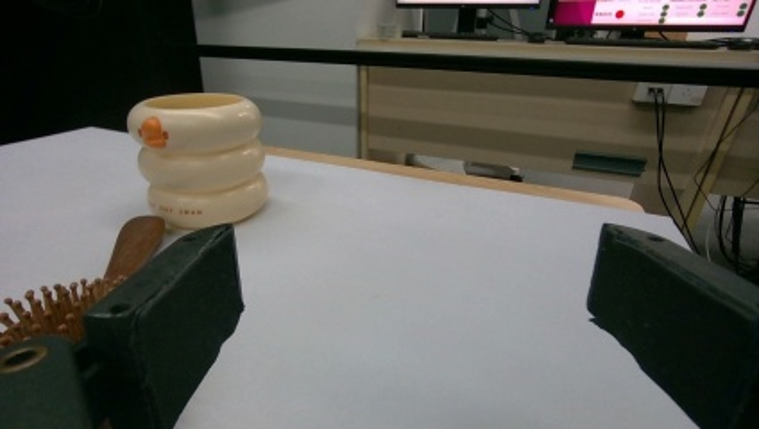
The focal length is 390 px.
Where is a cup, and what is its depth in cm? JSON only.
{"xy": [197, 159], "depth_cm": 30.2}
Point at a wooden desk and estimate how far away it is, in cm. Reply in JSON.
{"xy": [554, 99], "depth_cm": 128.4}
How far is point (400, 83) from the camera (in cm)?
146.7
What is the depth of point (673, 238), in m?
0.329
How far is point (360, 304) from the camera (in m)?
0.245
